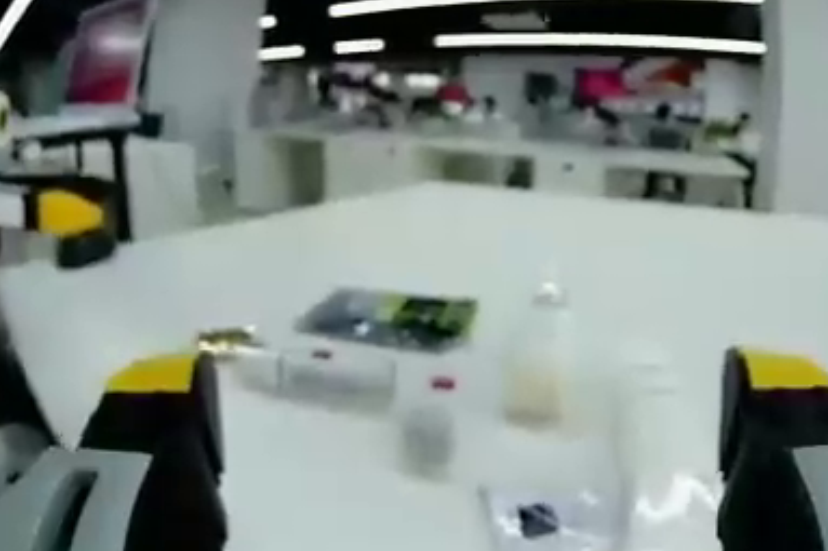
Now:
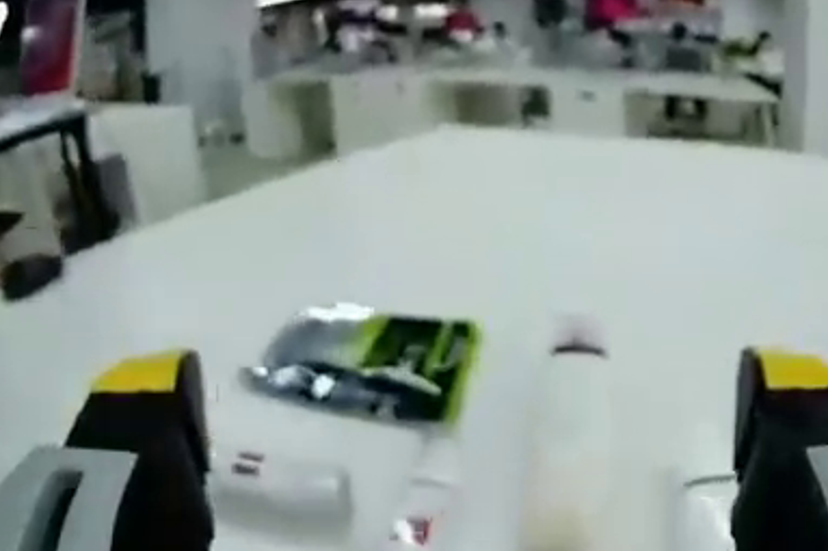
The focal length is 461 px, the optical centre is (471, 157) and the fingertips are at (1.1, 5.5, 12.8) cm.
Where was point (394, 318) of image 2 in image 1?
[412, 298]
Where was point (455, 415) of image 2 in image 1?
[462, 349]
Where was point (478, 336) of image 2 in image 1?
[480, 308]
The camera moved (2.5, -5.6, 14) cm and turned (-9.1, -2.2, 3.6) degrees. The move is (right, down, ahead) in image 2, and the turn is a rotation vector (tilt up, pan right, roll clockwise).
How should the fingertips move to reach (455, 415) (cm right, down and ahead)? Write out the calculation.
In image 1: (462, 349)
Lens distortion: too large to triangulate
Depth by eye: about 24.8 cm
Right of the camera: about -1.0 cm
Down from the camera: about 15.7 cm
From the fingertips = (right, down, depth) - fingertips = (-1.0, 15.7, 24.8) - (1.1, 5.5, 12.8) = (-2.1, 10.2, 12.0) cm
Between the fingers? no
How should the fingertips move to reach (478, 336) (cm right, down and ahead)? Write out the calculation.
In image 1: (480, 308)
Lens distortion: small
Without the rotation = (480, 308) rotated by (9.1, 2.2, -3.6) degrees = (504, 229)
Parallax in y = 229 - 336 = -107 px
Pixels from centre = 229 - 157 = 72 px
Depth = (focal length * move down - pixels from centre * move ahead) / parallax = (461 * (-5.6) - 72 * 14) / (-107) = (-2581.6 - 1008) / (-107) = -3589.6 / (-107) = 33.5 cm
Right of the camera: about 0.5 cm
Down from the camera: about 13.8 cm
From the fingertips = (right, down, depth) - fingertips = (0.5, 13.8, 33.5) - (1.1, 5.5, 12.8) = (-0.6, 8.3, 20.7) cm
Between the fingers? no
